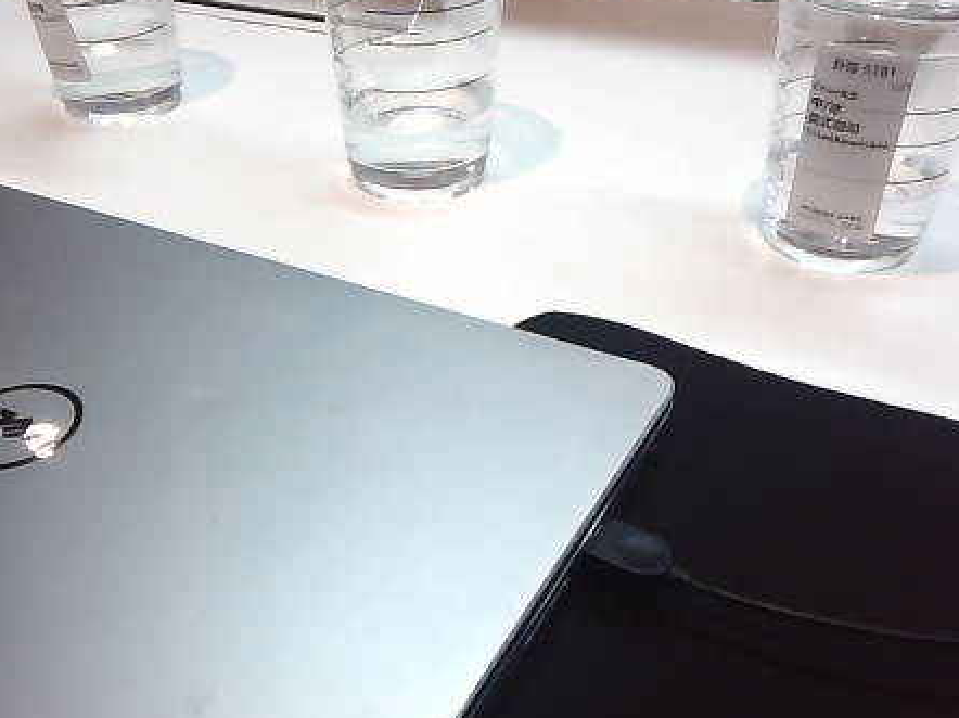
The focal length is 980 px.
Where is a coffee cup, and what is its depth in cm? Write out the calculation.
Location: (413, 48)
Opposite edges: (333, 56), (493, 56)
Span in the image = 493 - 333 = 160 px
True span ≈ 6.8 cm
Distance = focal length * true span / span in the image = 980 * 6.8 / 160 = 41.6 cm
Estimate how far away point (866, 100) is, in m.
0.34
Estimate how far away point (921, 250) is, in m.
0.40
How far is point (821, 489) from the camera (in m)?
0.28
